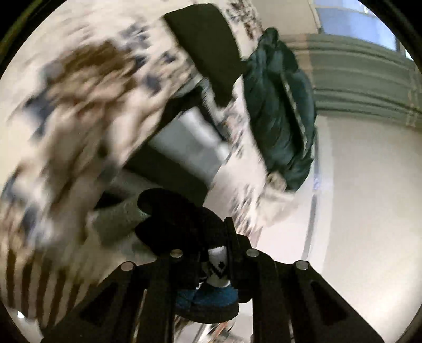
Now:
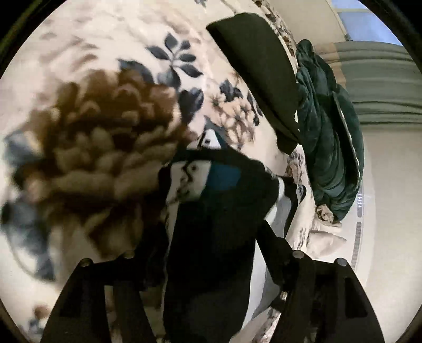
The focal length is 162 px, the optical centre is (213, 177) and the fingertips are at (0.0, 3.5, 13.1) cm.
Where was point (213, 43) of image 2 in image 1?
[165, 27]
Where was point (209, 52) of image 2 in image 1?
[160, 33]
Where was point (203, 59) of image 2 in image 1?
[154, 37]
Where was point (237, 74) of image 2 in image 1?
[179, 46]
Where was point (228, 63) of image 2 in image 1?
[174, 40]
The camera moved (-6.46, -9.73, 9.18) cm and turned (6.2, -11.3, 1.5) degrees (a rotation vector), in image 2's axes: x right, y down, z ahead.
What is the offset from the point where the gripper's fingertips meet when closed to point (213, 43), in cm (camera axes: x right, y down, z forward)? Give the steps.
Match in image 1: (165, 27)
Lens distortion: too large to triangulate
Depth by eye ≈ 16.5 cm
Right of the camera ≈ 0.1 cm
Down from the camera ≈ -18.2 cm
Offset = (right, down, depth) − fingertips = (0.1, -18.2, 16.5) − (0.0, 3.5, 13.1) = (0.1, -21.7, 3.4) cm
Between the fingers? no
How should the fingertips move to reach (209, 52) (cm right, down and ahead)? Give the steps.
Match in image 1: (160, 33)
Lens distortion: too large to triangulate
Depth by eye ≈ 15.9 cm
Right of the camera ≈ -0.5 cm
Down from the camera ≈ -15.6 cm
Offset = (right, down, depth) − fingertips = (-0.5, -15.6, 15.9) − (0.0, 3.5, 13.1) = (-0.5, -19.1, 2.8) cm
Between the fingers? no
